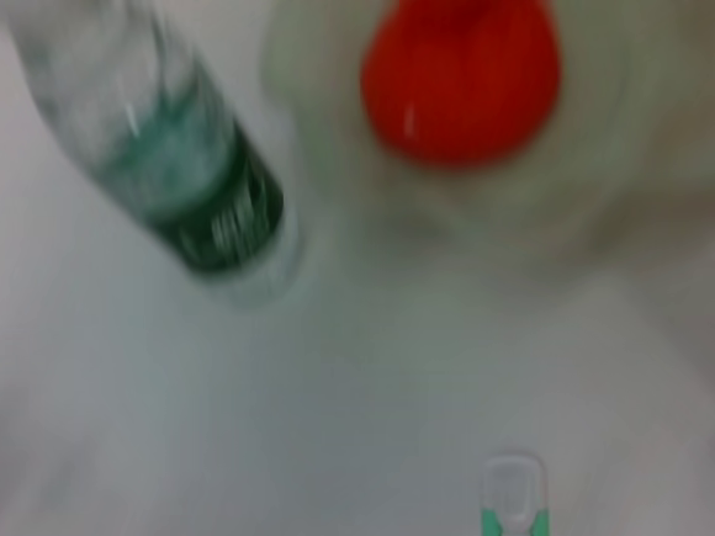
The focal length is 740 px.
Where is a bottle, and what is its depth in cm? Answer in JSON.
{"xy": [125, 93], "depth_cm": 25.3}
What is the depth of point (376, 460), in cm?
31.2
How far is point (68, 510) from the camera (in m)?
0.35
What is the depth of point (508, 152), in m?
0.32
